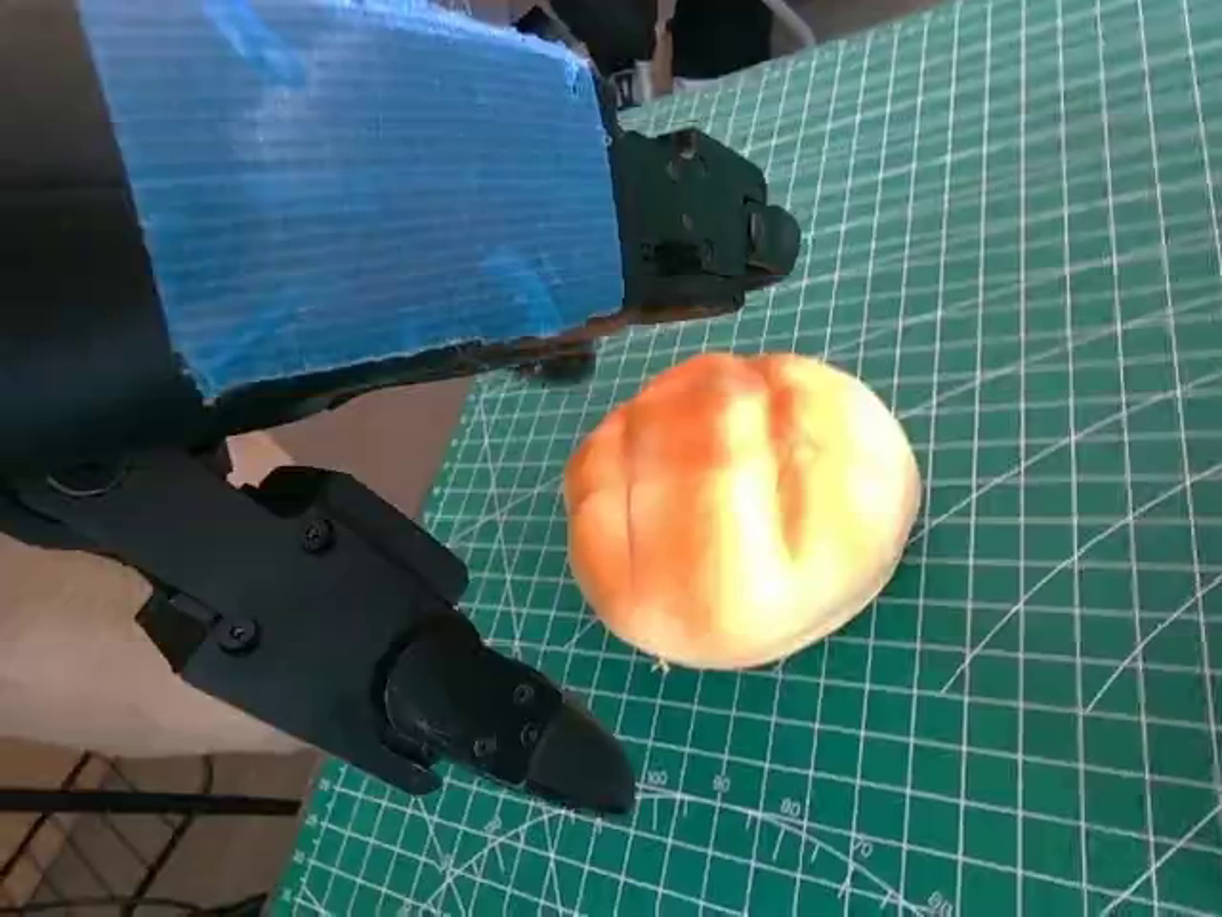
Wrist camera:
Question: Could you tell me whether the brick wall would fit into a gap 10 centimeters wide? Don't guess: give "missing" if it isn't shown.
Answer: missing

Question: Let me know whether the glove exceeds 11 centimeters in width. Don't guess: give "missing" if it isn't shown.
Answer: missing

